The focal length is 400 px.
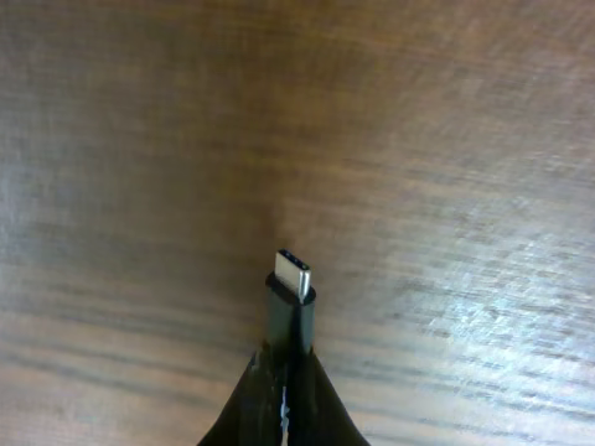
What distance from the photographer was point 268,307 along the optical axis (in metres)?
0.09

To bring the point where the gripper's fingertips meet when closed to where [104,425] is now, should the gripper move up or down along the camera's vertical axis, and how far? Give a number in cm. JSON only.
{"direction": "down", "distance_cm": 2.1}

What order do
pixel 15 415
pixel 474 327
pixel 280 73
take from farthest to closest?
1. pixel 15 415
2. pixel 474 327
3. pixel 280 73

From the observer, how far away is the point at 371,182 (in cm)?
7.5

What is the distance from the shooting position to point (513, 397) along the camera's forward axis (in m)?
0.10

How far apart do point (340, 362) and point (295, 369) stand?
0.01 m

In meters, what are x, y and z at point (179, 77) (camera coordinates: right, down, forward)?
(-0.020, -0.025, 0.068)

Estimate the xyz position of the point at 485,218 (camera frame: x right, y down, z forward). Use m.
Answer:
(0.036, -0.001, 0.077)

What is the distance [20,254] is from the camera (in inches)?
3.38

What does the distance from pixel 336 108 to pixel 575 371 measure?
8.1 centimetres

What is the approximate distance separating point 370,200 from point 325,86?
0.02m

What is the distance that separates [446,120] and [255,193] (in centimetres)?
3.6

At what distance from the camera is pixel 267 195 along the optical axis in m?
0.08

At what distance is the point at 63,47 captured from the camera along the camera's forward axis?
0.07 metres

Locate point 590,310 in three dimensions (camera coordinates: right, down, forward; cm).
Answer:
(6.1, 1.8, 8.5)

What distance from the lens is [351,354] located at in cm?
9.3

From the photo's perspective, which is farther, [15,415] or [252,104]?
[15,415]

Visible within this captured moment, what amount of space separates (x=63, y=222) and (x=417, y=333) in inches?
3.11

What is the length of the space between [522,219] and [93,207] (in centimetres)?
8.4

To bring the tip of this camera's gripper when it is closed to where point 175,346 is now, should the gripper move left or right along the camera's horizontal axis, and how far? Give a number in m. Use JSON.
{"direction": "left", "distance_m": 0.027}

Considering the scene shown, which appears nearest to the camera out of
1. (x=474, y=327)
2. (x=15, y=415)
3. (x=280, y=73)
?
(x=280, y=73)

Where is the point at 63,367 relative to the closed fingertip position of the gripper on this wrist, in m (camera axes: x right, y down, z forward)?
(-0.057, 0.002, 0.005)

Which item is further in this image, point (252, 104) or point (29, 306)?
point (29, 306)

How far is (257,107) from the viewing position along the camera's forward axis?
0.229 ft

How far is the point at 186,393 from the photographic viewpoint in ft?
0.33

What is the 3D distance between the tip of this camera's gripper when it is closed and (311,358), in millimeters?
12
